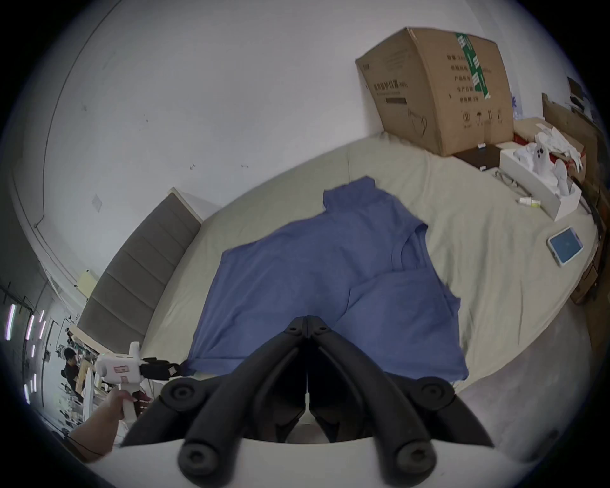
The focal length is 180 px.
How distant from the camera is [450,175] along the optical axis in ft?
1.34

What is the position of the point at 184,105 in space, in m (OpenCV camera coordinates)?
(-0.766, -0.883, 0.743)

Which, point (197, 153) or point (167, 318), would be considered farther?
point (197, 153)

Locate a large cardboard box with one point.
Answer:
(438, 89)

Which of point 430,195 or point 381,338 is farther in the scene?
point 430,195

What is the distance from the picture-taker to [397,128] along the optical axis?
2.426 ft

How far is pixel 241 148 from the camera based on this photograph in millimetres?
999

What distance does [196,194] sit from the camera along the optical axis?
3.898ft

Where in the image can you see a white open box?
[541, 191]

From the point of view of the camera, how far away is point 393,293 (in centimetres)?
28.8

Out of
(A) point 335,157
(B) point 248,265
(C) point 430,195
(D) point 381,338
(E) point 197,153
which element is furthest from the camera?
(E) point 197,153

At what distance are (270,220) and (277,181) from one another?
1.446ft

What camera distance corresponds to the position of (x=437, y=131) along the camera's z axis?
440 mm

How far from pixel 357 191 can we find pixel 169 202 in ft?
4.11

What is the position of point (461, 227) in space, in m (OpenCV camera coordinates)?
(0.340, -0.037, 0.296)

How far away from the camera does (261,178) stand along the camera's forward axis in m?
1.15

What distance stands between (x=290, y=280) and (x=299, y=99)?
998 millimetres

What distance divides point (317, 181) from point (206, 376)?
79.4 centimetres

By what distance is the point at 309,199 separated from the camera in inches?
26.44
